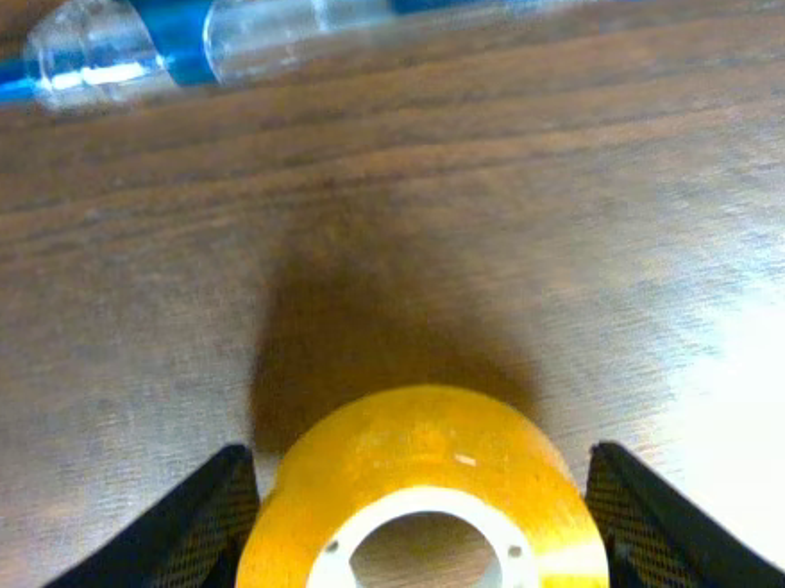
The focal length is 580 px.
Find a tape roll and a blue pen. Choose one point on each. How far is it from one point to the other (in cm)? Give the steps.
Tape roll: at (417, 451), depth ≈ 7.7 cm
Blue pen: at (215, 18), depth ≈ 7.6 cm
Offset across the image ≈ 6.3 cm
Depth offset = 7.7 - 7.6 = 0.1 cm
Distance = √(offset across the image² + depth offset²) = √(6.3² + 0.1²) = 6.3 cm
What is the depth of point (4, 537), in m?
0.10
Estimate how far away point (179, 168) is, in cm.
8.9
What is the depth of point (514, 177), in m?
0.09
